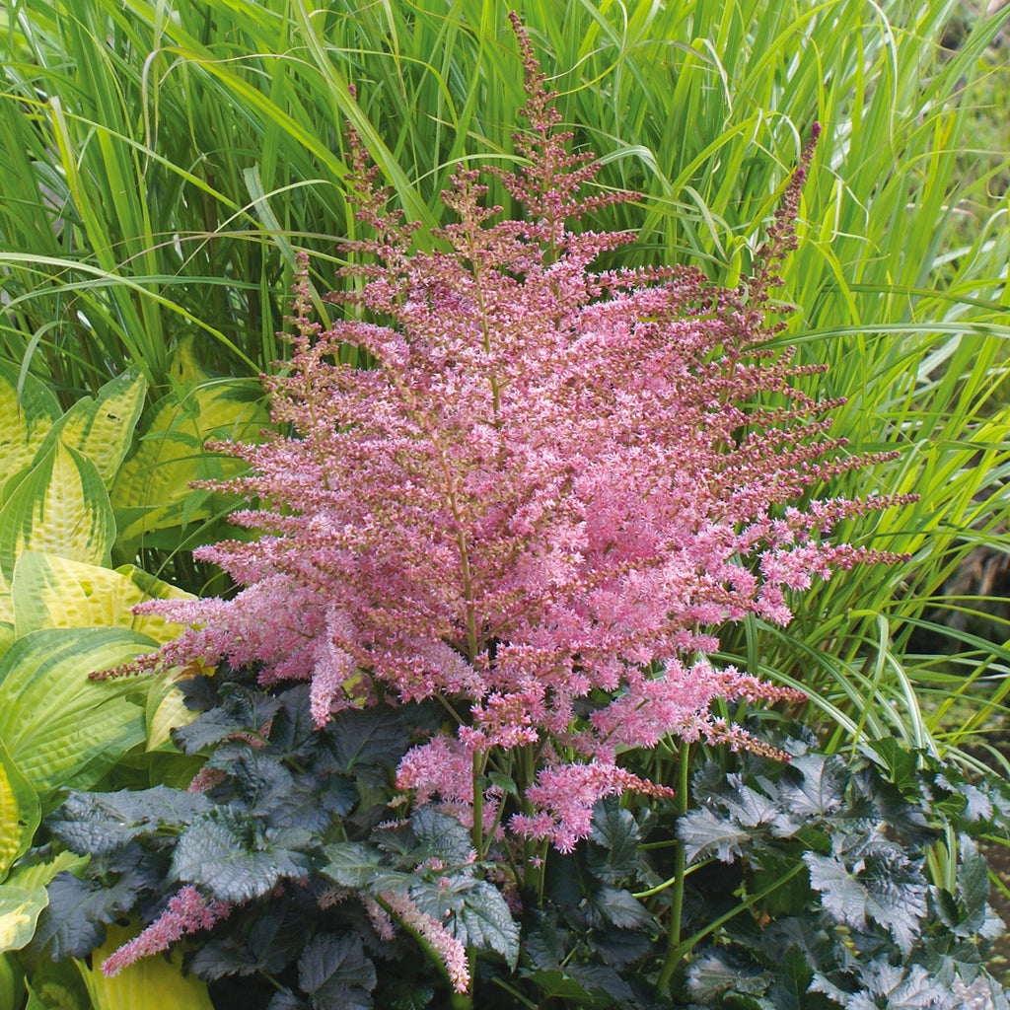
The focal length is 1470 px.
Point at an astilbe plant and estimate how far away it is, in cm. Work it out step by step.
Position in the image: (523, 501)
Endpoints: (389, 911), (622, 197)
Span in pixels = sqrt((622 - 389)^2 + (911 - 197)^2) = 751 px
Actual span ≈ 34.6 cm
Depth = focal length * actual span / span in pixels = 1470 * 34.6 / 751 = 67.7 cm
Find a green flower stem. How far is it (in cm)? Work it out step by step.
Position in the image: (677, 874)
Endpoints: (665, 991), (685, 741)
Span in pixels = sqrt((685 - 665)^2 + (991 - 741)^2) = 251 px
Actual span ≈ 12.5 cm
Depth = focal length * actual span / span in pixels = 1470 * 12.5 / 251 = 73.2 cm
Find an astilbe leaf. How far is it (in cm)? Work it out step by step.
Position in the image: (121, 816)
Endpoints: (50, 830), (206, 802)
Span in pixels = sqrt((206 - 50)^2 + (830 - 802)^2) = 158 px
Actual span ≈ 6.9 cm
Depth = focal length * actual span / span in pixels = 1470 * 6.9 / 158 = 64.2 cm
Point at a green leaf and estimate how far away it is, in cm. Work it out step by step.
Position in the image: (86, 597)
Endpoints: (11, 585), (191, 597)
Span in pixels = sqrt((191 - 11)^2 + (597 - 585)^2) = 180 px
Actual span ≈ 10.5 cm
Depth = focal length * actual span / span in pixels = 1470 * 10.5 / 180 = 85.8 cm
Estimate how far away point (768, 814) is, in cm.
71.5
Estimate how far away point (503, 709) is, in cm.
60.2
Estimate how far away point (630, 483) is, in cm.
65.3
